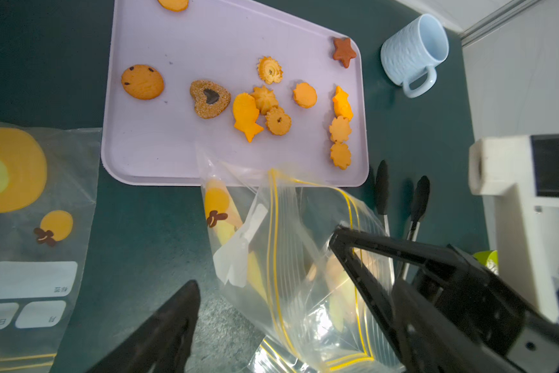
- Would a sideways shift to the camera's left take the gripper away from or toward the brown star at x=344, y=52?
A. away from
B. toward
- A
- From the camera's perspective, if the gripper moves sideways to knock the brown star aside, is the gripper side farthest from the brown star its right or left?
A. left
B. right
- A
